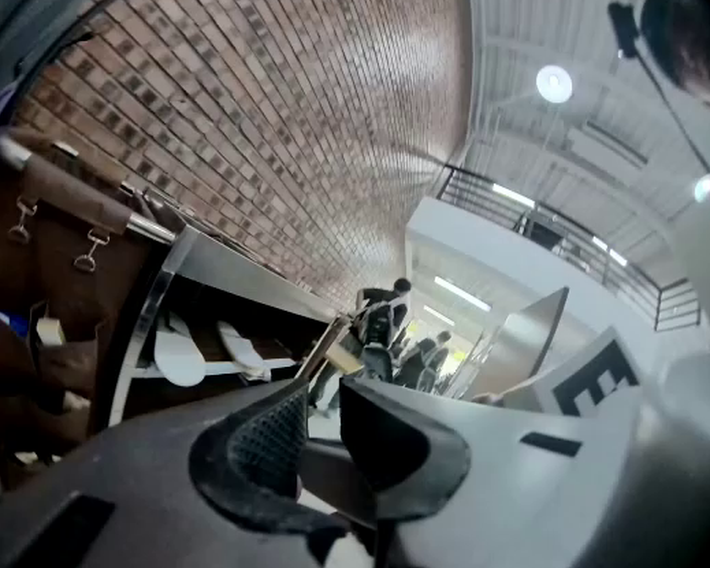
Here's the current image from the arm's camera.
In camera coordinates, point (227, 214) has a depth of 29.8 in.
The distance of point (260, 349) from point (152, 223) is about 26.0 in.
A string stretched from point (382, 226) to point (162, 156) would measure 81.1 in.
Taking depth into account, point (227, 214) and point (235, 355) are 23.5 in apart.
The camera's distance to point (162, 156) comes out to 17.0 in.
